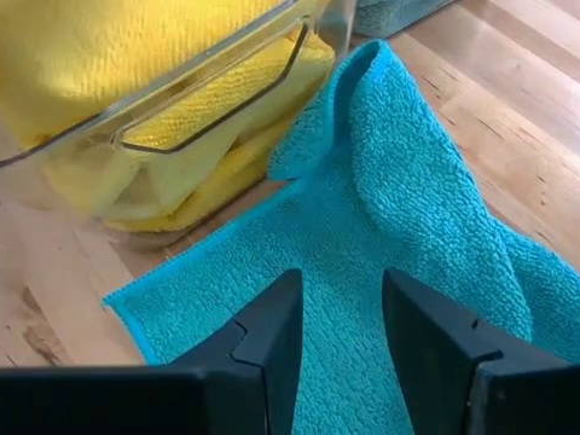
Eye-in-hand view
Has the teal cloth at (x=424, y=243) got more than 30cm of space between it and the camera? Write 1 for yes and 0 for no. 0
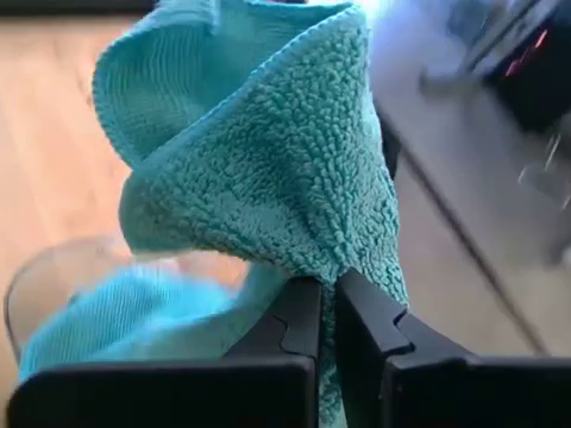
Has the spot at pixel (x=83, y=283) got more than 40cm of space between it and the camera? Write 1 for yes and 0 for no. 0
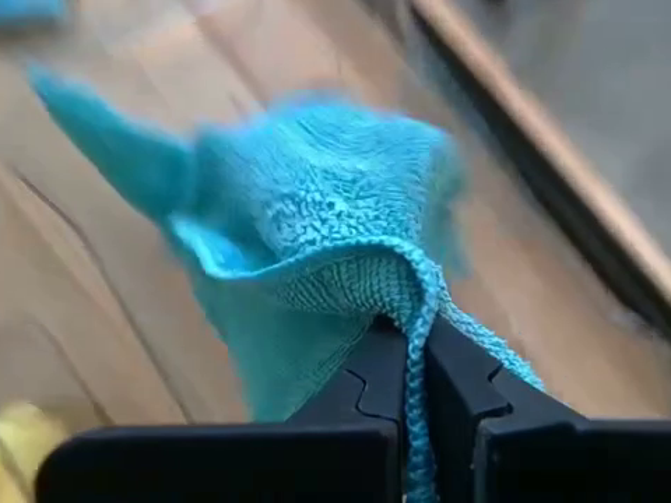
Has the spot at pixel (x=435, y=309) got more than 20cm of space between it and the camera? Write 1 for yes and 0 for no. 0
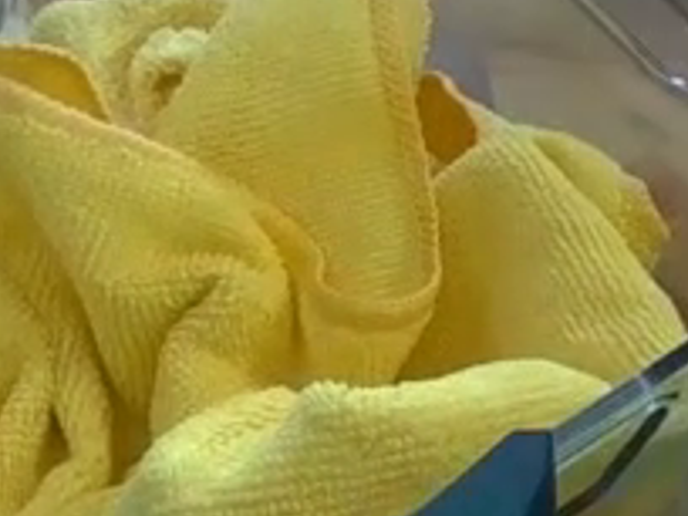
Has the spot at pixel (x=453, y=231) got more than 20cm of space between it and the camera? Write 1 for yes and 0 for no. 1
